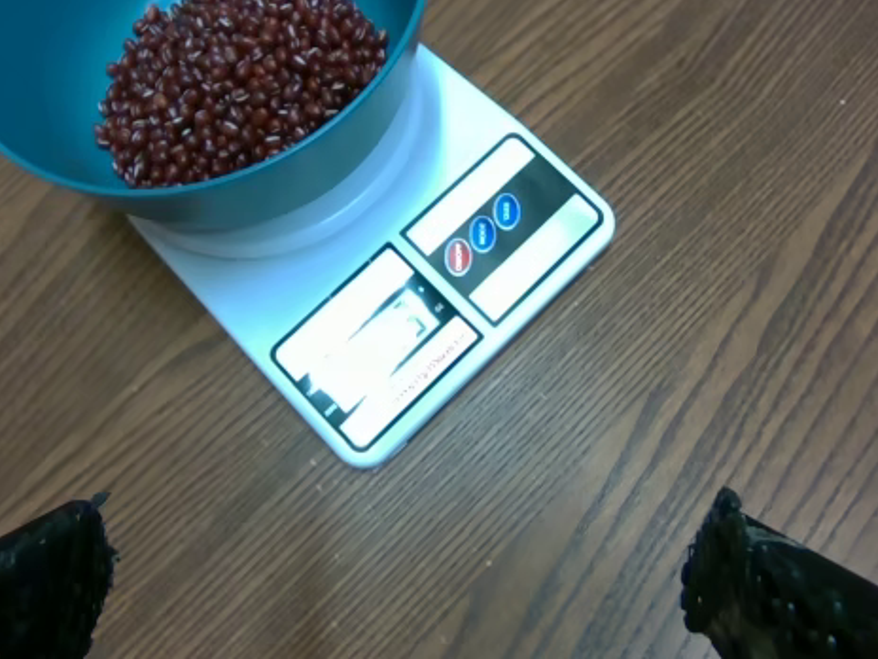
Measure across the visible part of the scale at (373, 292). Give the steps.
Actual size ≈ 15.0 cm
Opposite edges: (247, 352), (499, 109)
Size in the image = √((499 - 247)² + (352 - 109)²) = 350 px
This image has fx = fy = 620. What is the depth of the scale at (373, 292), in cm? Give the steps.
Depth = focal length × actual size / size in the image = 620 × 15.0 / 350 = 26.6 cm
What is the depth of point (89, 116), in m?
0.25
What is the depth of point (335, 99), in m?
0.24
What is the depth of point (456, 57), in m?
0.30
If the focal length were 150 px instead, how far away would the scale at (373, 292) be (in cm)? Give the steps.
Depth = focal length × actual size / size in the image = 150 × 15.0 / 350 = 6.4 cm
